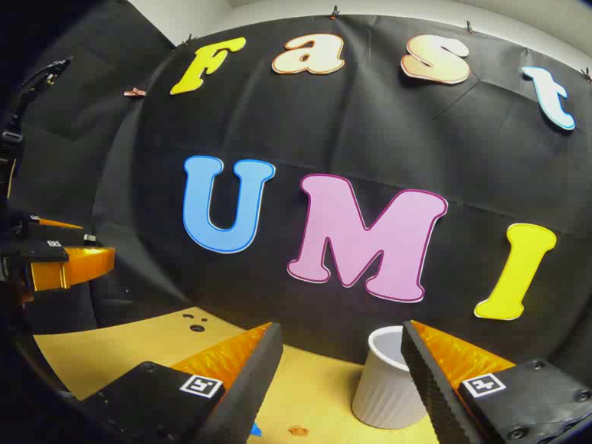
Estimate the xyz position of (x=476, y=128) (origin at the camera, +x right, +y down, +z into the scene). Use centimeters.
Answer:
(32.1, -20.0, 32.7)

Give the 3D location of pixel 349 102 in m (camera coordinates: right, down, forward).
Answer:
(0.094, -0.265, 0.416)

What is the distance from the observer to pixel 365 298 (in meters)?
0.442

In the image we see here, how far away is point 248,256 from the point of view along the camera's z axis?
52.4 centimetres

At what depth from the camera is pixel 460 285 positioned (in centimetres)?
37.2

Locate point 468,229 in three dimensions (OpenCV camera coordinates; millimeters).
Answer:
(309, 16, 364)

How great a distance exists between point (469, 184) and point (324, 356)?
0.523 metres

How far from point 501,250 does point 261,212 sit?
487 millimetres

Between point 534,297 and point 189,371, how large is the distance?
0.592m

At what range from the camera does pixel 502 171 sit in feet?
1.053

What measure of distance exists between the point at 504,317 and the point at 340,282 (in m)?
0.371

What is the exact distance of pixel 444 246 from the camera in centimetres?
38.2

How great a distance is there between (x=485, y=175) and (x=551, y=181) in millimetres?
160

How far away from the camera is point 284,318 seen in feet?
1.683

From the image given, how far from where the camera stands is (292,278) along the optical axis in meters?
0.492

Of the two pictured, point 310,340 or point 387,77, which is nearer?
point 387,77

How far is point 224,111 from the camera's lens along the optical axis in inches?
20.50

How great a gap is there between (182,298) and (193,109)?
23.37 inches

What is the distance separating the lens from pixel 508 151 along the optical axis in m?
0.307

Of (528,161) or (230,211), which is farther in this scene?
(230,211)
